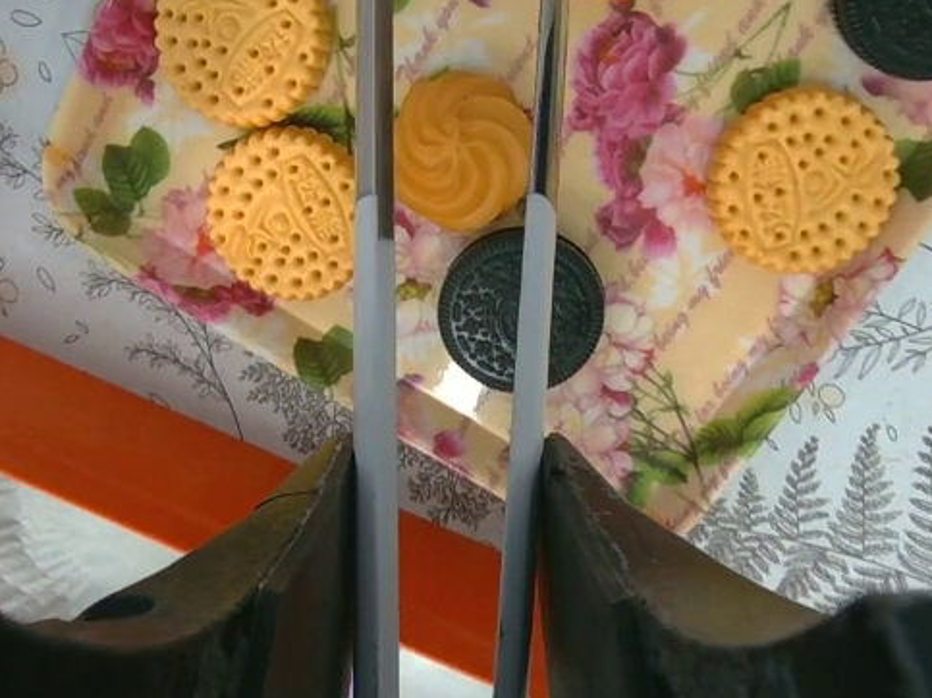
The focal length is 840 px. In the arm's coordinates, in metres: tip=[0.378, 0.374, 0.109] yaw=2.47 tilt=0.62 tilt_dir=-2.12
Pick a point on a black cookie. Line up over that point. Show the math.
Black cookie: at (479, 311)
Going straight down, the gripper lands at: (480, 330)
Gap right in the picture ≈ 0.000 m
Gap up in the picture ≈ 0.005 m
Picture right, in the arm's axes = (cos(yaw), sin(yaw)) = (cos(2.47), sin(2.47)) = (-0.783, 0.622)
Picture up, in the arm's axes = (-sin(yaw), cos(yaw)) = (-0.622, -0.783)
Move = gap right × picture right + gap up × picture up = 0.000 × (-0.783, 0.622) + 0.005 × (-0.622, -0.783) = (-0.003, -0.004) m
Goal = tip + move = (0.378, 0.374) + (-0.003, -0.004) = (0.375, 0.370) m
Length of the move = √((-0.003)² + (-0.004)²) = 0.005 m
Lined up before moving (within 0.02 m)? 0.005 < 0.02, so yes
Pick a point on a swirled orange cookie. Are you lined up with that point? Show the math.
Swirled orange cookie: at (462, 151)
Going straight down, the gripper lands at: (480, 330)
Gap right in the picture ≈ -0.004 m
Gap up in the picture ≈ 0.049 m
Picture right, in the arm's axes = (cos(yaw), sin(yaw)) = (cos(2.47), sin(2.47)) = (-0.783, 0.622)
Picture up, in the arm's axes = (-sin(yaw), cos(yaw)) = (-0.622, -0.783)
Move = gap right × picture right + gap up × picture up = -0.004 × (-0.783, 0.622) + 0.049 × (-0.622, -0.783) = (-0.027, -0.041) m
Goal = tip + move = (0.378, 0.374) + (-0.027, -0.041) = (0.351, 0.333) m
Length of the move = √((-0.027)² + (-0.041)²) = 0.049 m
Lined up (within 0.02 m)? 0.049 ≥ 0.02, so no
